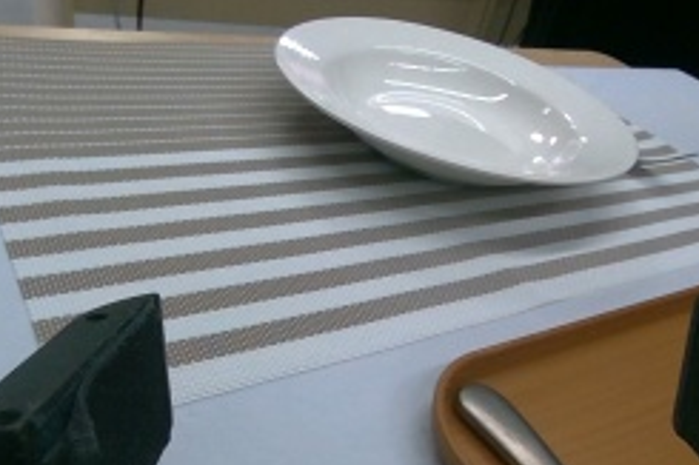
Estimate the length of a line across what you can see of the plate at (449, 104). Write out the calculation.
True size ≈ 20.1 cm
Edge pixels: (275, 52), (632, 162)
Size in the image = sqrt((632 - 275)^2 + (162 - 52)^2) = 374 px
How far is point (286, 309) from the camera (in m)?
0.231
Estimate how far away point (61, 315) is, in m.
0.203
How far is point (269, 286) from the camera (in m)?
0.238
